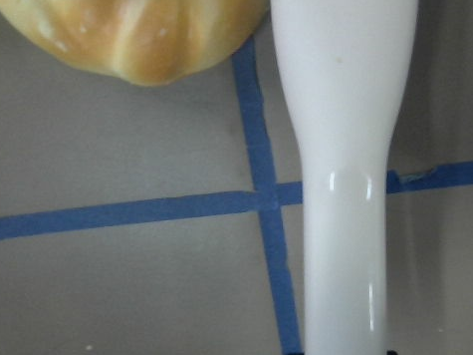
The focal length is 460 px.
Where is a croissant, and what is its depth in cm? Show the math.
Pixel: (145, 29)
Edges: (18, 29), (253, 29)
Size in pixels = 253 - 18 = 235 px
Physical size: about 7.9 cm
Depth = focal length * physical size / size in pixels = 460 * 7.9 / 235 = 15.5 cm
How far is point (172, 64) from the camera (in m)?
0.153
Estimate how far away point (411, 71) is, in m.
0.170
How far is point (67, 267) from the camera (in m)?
0.201
